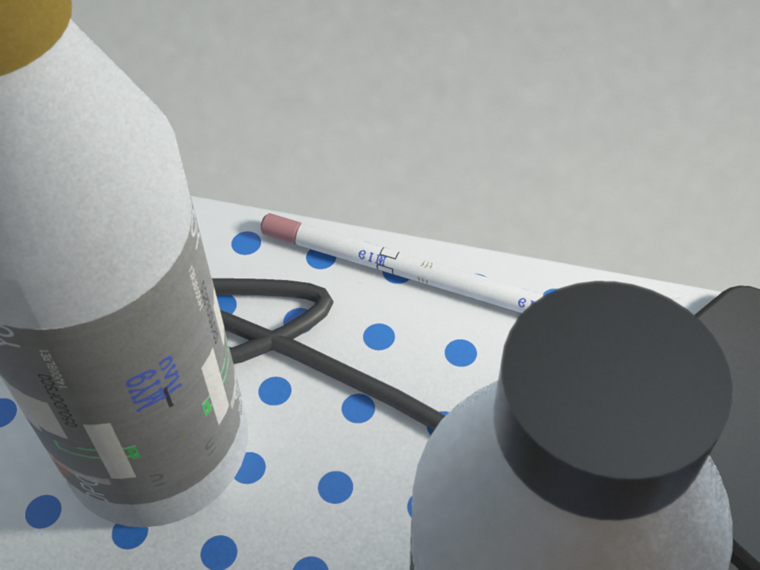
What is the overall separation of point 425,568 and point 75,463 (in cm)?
11.3

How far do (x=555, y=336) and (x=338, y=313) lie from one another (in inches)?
6.94

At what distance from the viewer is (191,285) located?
0.21m

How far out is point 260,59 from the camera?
5.002 feet

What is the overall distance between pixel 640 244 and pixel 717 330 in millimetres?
1047

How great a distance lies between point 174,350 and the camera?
21.7 centimetres

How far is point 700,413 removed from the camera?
0.427 feet

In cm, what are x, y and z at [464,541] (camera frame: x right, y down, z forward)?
(1.3, 3.9, 15.4)

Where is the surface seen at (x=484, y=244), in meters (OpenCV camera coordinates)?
(0.134, -0.052, 1.316)

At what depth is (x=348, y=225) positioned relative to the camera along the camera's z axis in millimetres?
330

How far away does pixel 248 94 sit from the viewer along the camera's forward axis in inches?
58.34

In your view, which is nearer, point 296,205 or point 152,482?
point 152,482

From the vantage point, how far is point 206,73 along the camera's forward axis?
1510 mm

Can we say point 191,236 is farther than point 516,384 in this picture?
Yes

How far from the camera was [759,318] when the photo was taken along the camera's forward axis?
0.30 metres

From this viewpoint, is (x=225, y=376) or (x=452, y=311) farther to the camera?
(x=452, y=311)

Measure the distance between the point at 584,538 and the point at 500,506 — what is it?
0.01 m
